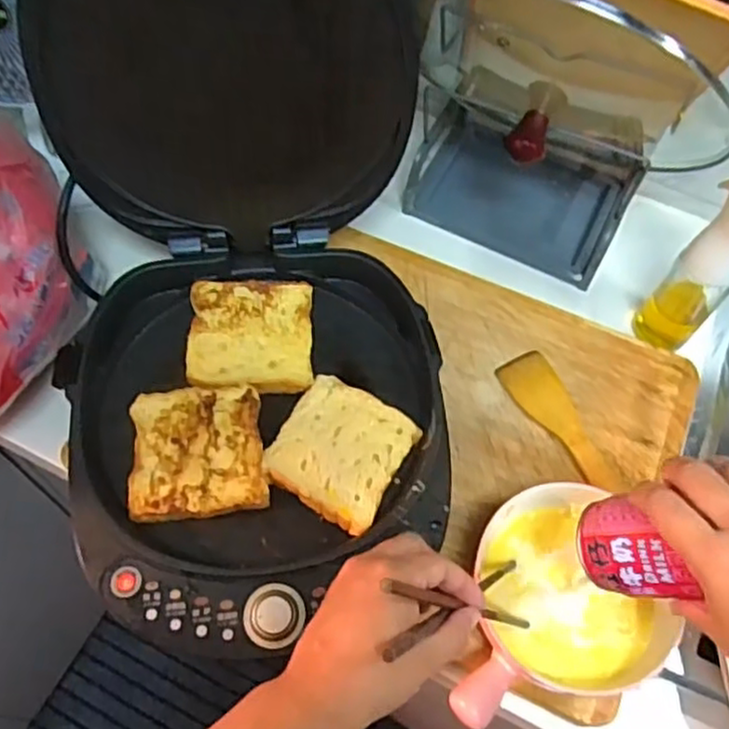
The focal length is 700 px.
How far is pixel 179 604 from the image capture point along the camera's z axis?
19.04 inches

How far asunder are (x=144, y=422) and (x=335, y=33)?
32.8 cm

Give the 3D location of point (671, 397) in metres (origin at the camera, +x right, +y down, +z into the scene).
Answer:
(0.291, 0.031, 0.663)

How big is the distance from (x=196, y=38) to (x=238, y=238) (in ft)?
0.585

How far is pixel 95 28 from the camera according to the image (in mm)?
472

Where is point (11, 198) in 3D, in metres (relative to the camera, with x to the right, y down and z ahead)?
(-0.276, -0.130, 0.548)

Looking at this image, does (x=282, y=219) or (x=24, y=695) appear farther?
(x=24, y=695)

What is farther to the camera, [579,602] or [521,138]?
[521,138]

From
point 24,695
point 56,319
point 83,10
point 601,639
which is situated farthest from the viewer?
point 24,695

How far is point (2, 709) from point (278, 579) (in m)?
0.852

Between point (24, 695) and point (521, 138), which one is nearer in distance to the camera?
point (521, 138)

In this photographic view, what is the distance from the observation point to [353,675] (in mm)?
352

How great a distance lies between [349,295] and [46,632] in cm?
83.2

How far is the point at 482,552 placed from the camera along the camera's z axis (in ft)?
1.757

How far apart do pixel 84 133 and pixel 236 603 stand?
0.364 m

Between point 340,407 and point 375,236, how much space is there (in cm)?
24.8

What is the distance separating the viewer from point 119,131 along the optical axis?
530mm

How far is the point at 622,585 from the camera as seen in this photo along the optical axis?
0.429 meters

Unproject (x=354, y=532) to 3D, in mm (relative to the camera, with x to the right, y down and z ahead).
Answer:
(-7, 127, 528)

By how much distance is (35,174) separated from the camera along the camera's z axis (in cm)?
57.5

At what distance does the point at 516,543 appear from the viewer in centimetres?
56.0

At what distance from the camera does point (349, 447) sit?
55.8 centimetres

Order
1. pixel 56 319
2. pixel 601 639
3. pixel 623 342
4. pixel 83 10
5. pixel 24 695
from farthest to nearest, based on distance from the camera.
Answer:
pixel 24 695 > pixel 623 342 > pixel 56 319 > pixel 601 639 > pixel 83 10
